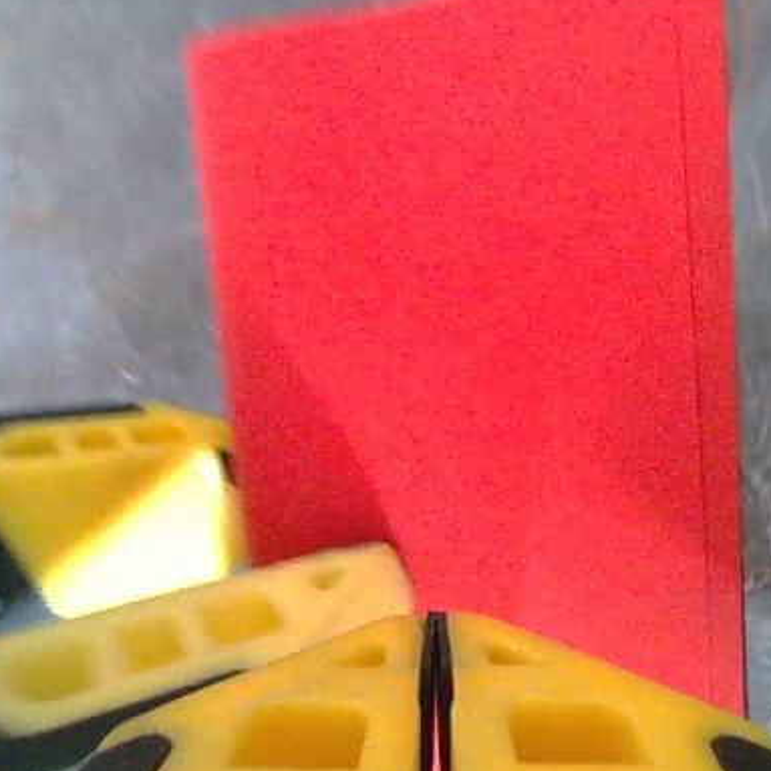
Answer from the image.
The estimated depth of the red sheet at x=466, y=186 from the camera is 0.116 m.
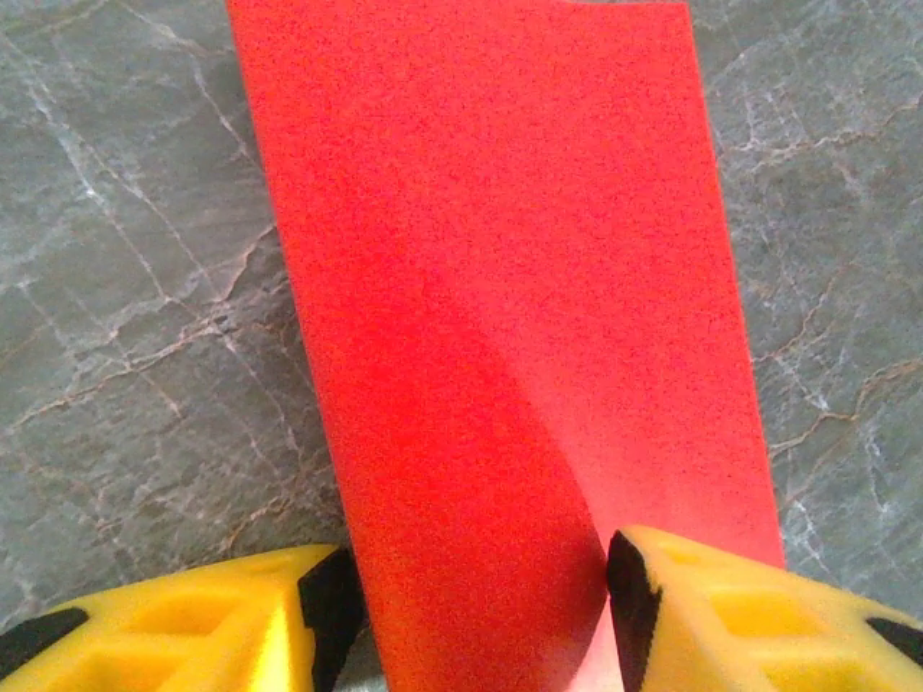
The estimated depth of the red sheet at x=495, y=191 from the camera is 0.096 m.
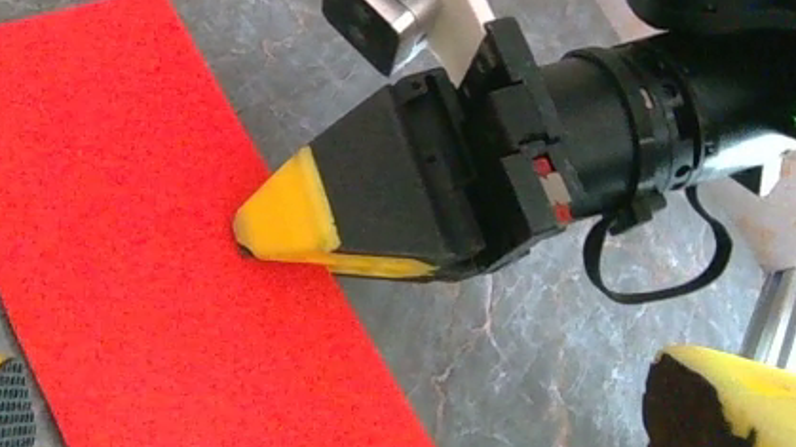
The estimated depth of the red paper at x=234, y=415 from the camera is 0.229 m.
